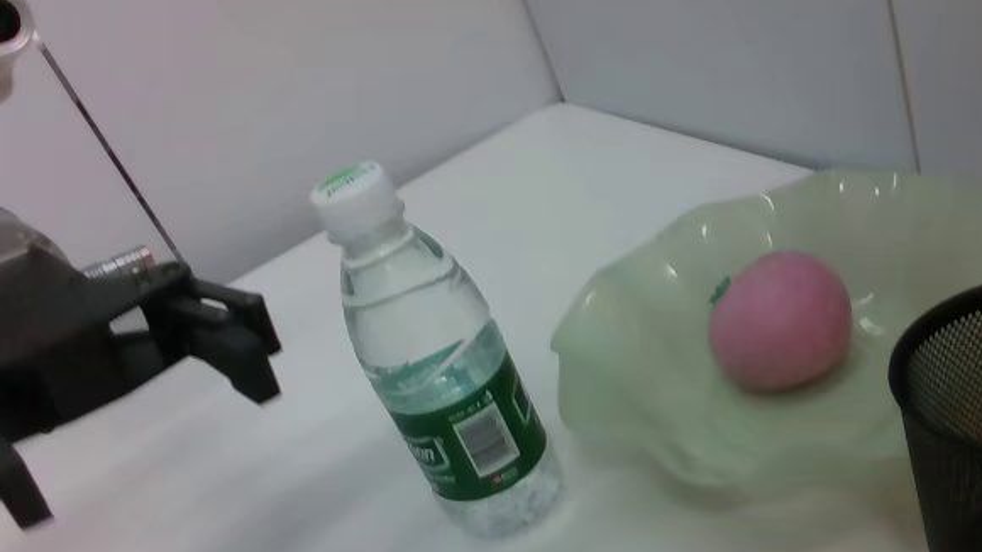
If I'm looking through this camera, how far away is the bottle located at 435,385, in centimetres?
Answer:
42.0 cm
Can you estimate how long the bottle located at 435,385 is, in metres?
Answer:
0.179 m
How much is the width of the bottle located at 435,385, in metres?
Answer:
0.058 m
